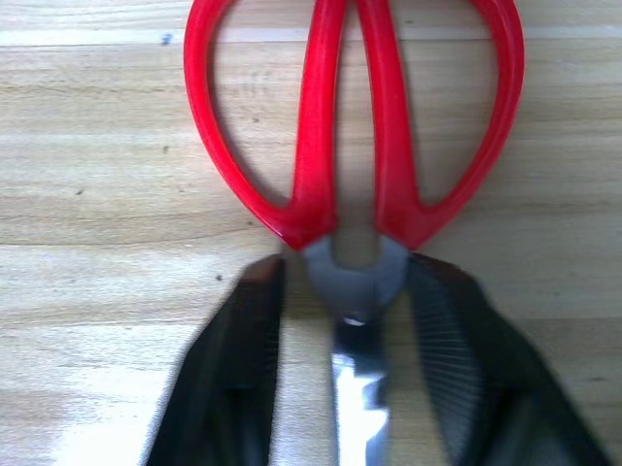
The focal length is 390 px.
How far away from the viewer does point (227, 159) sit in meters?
0.107

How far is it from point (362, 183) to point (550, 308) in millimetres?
61

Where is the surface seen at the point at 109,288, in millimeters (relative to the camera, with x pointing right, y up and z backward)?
(-56, -16, -106)

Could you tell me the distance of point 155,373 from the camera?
0.337ft

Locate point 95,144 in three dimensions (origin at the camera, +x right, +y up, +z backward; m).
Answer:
(-0.063, 0.026, -0.112)

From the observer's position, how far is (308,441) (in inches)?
3.75

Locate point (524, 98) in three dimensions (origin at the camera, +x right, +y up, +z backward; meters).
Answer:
(0.060, 0.038, -0.105)

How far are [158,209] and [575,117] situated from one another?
12.0 cm

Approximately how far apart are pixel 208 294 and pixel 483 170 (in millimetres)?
84

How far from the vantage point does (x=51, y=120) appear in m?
0.114

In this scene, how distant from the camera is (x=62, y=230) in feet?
0.357

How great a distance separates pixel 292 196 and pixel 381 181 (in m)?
0.025

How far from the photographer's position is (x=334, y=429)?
9.4cm

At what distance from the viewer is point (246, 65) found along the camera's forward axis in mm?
116

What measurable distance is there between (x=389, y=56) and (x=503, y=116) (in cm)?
3.6

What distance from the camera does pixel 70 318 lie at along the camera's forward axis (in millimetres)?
105

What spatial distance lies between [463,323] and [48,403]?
0.355ft

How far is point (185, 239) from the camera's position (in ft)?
0.364
